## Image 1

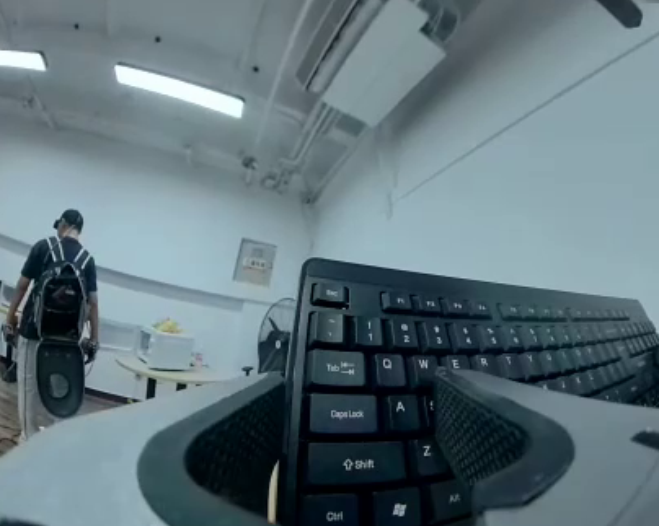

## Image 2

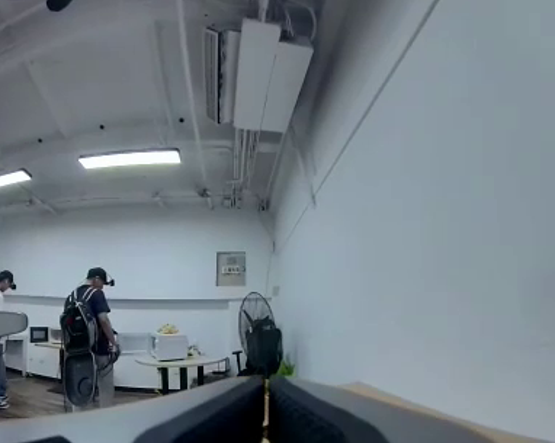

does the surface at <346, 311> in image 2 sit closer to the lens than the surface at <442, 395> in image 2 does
no
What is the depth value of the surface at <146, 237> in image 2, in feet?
10.4 feet
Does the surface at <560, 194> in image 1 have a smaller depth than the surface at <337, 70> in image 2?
yes
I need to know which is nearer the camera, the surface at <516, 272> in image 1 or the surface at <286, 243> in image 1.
the surface at <516, 272> in image 1
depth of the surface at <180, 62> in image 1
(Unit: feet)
5.8 feet
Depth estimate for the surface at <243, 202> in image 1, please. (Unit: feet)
10.3 feet
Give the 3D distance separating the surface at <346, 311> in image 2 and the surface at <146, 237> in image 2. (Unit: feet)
10.5 feet
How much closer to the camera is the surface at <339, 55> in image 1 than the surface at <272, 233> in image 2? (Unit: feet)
7.1 feet
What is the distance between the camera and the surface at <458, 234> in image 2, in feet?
2.0 feet
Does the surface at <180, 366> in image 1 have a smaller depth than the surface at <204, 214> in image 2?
yes
